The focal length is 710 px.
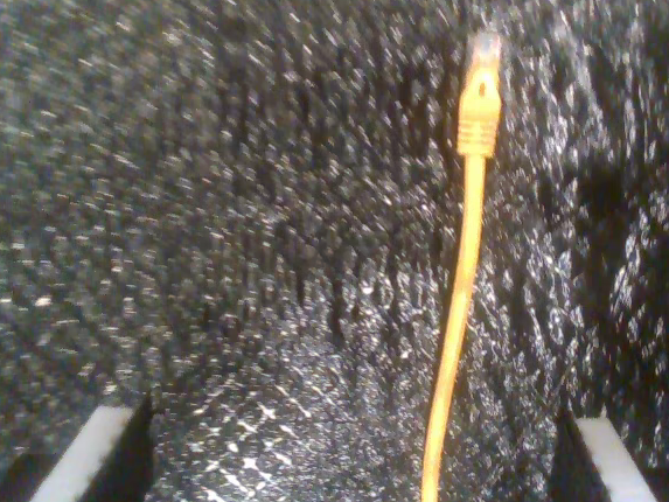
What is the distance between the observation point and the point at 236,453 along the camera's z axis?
0.826ft

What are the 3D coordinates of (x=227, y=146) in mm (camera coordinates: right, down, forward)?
(-34, -33, 226)

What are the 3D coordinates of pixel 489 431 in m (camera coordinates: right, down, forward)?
(0.056, 0.065, 0.255)

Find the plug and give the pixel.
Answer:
(481, 98)

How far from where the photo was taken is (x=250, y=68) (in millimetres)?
221

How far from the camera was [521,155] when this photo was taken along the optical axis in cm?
23.0

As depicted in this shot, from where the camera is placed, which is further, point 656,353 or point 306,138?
point 656,353

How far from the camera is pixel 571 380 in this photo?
25.1cm

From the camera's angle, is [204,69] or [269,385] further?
[269,385]

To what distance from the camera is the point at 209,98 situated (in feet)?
0.730

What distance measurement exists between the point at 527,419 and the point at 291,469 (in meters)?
0.086

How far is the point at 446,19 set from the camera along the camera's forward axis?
8.67 inches

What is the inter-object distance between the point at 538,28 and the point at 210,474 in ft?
0.609

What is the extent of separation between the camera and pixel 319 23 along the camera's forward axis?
219 mm

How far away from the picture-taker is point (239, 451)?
0.826 feet

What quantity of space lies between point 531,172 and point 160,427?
15.2cm

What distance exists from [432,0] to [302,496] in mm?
175

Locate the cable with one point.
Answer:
(457, 319)
